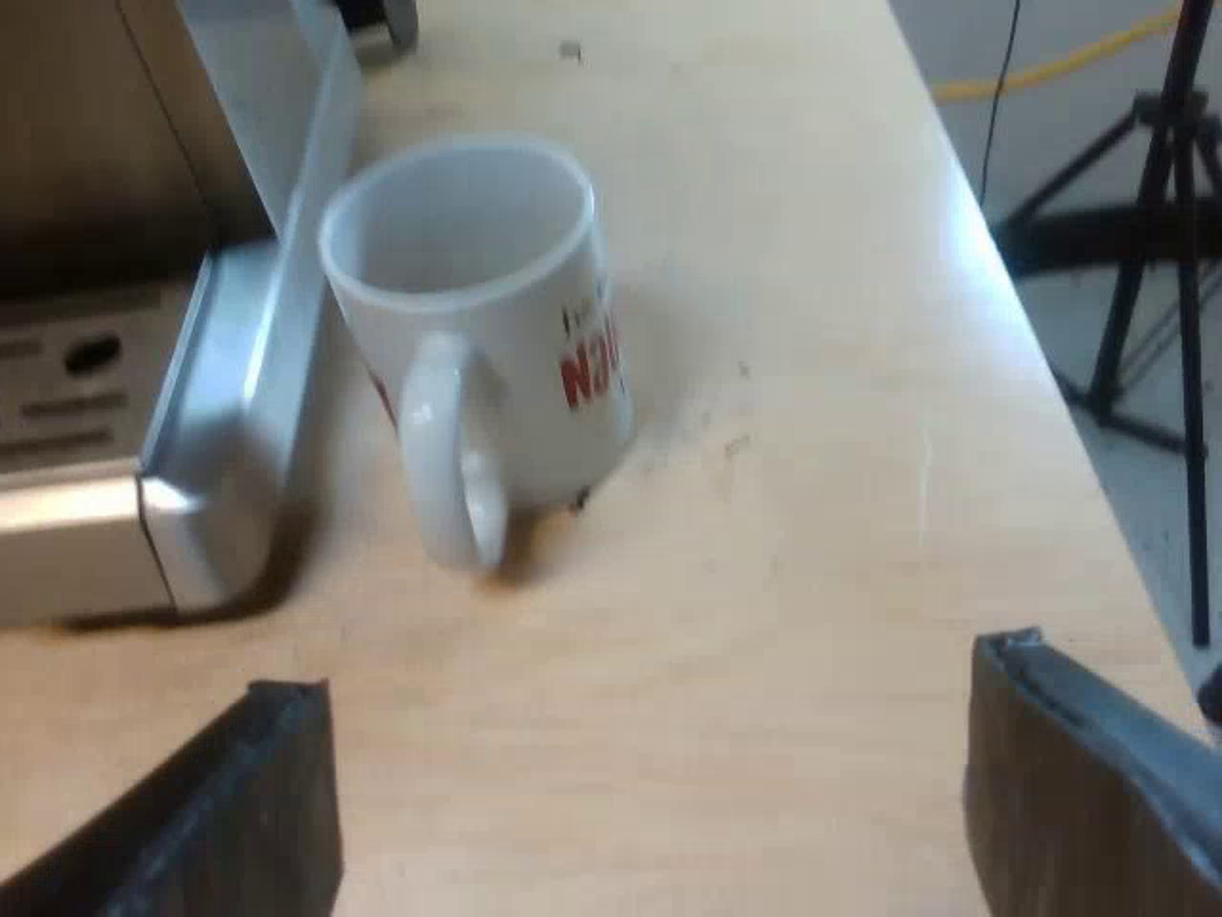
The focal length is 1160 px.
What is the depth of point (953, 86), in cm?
118.9
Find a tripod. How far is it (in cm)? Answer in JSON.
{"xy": [1119, 306], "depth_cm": 132.1}
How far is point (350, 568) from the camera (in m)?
0.385
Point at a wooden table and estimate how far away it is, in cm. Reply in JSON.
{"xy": [802, 574], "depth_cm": 36.2}
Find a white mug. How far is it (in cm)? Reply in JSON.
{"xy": [487, 335], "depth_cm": 32.7}
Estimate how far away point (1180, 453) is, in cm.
134.2
